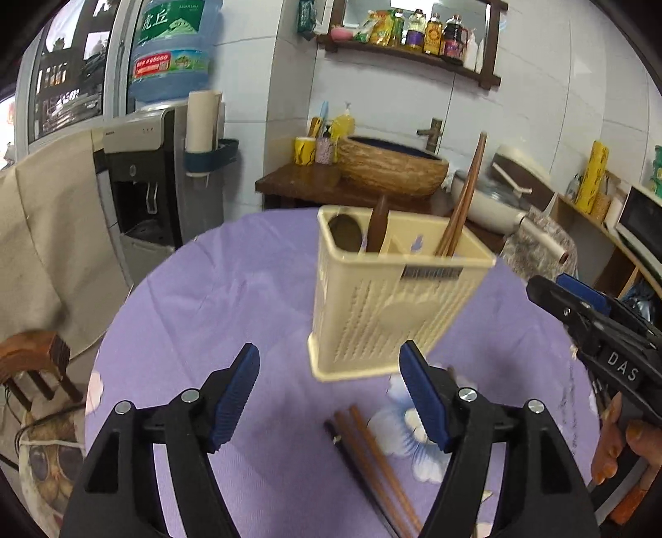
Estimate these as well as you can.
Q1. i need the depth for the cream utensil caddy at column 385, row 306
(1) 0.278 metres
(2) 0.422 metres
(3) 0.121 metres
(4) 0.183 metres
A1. 4

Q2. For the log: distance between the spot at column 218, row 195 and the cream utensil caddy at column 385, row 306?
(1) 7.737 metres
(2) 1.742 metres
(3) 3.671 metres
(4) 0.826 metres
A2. 4

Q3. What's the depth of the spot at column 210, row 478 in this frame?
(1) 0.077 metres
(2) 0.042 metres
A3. 2

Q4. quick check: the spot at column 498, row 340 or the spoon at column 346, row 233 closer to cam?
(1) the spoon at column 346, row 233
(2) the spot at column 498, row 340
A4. 1

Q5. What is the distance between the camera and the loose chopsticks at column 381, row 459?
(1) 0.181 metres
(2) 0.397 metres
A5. 1

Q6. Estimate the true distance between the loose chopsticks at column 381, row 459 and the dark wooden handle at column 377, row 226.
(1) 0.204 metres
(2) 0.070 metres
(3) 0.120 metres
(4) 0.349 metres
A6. 1

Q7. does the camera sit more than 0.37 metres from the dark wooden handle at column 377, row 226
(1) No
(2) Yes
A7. 1

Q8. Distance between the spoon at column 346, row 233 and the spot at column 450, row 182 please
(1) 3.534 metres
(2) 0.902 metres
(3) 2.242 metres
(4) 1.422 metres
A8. 2

